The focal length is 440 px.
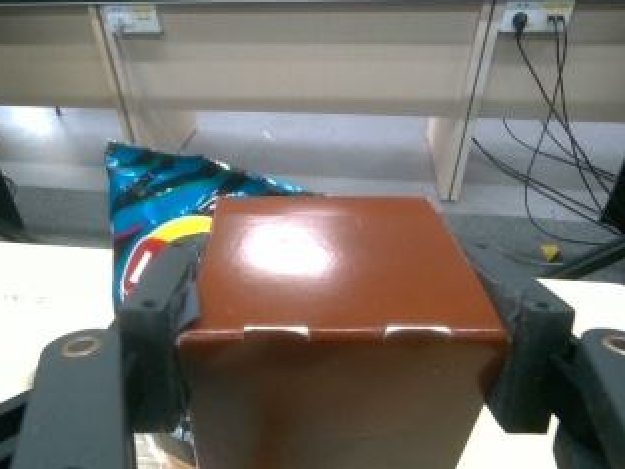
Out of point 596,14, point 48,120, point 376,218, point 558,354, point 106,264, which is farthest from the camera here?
point 48,120

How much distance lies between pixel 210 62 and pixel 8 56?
2.336 feet

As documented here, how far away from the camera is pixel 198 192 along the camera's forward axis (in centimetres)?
17.4

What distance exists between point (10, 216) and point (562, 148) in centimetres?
200.4

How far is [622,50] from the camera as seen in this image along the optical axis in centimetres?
124.4

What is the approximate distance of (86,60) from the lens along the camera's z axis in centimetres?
139.4

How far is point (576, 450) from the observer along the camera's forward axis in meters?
0.065

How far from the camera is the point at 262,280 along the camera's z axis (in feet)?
0.258

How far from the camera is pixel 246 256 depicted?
0.279 feet

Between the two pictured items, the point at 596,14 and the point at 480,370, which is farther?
the point at 596,14

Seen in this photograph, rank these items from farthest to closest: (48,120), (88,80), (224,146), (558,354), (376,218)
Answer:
(48,120)
(224,146)
(88,80)
(376,218)
(558,354)

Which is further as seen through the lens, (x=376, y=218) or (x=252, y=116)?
(x=252, y=116)

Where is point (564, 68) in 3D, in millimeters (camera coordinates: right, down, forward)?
(715, -473, 1281)

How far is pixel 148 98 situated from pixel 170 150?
1.055ft

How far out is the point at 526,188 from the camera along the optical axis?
1.700 meters

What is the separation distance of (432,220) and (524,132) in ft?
6.804

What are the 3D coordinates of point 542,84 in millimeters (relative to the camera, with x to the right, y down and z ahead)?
(671, -440, 1314)

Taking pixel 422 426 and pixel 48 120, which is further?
pixel 48 120

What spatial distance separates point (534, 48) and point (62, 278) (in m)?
1.345

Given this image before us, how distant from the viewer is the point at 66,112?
2.255 metres

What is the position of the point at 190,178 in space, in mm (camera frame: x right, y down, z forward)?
(-51, -23, 178)

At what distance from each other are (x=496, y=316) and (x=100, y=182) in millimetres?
1873

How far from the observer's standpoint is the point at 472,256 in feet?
0.296
